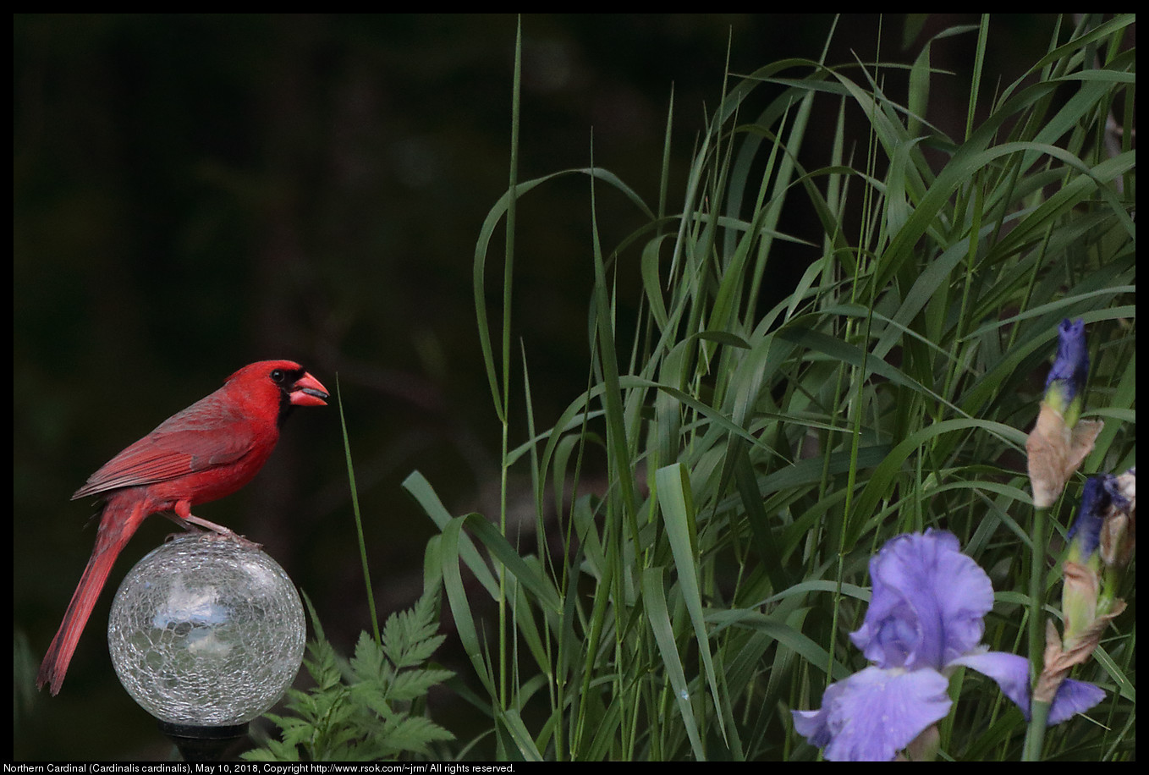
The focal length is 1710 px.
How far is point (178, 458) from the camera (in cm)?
97.8
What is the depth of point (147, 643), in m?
0.86
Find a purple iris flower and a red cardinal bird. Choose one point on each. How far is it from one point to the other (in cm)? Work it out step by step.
Purple iris flower: at (920, 653), depth ≈ 70.8 cm
Red cardinal bird: at (183, 475), depth ≈ 98.1 cm
Gap across the image ≈ 37.2 cm
Depth gap = 98.1 - 70.8 = 27.3 cm
Distance = √(gap across the image² + depth gap²) = √(37.2² + 27.3²) = 46.1 cm
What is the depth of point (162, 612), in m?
0.86
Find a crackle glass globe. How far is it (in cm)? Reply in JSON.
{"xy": [207, 633], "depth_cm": 85.6}
